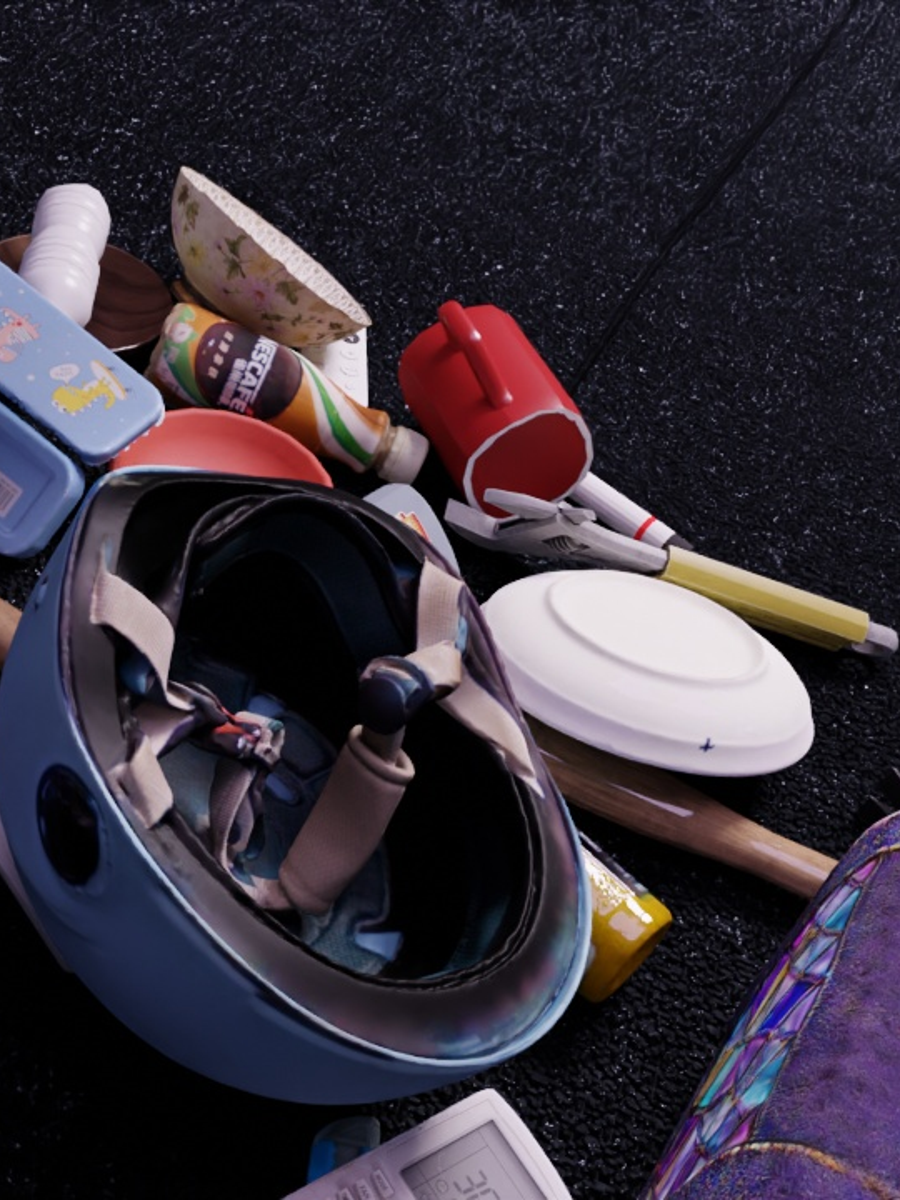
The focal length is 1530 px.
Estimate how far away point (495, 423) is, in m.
0.841
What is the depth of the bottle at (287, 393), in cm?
88.1
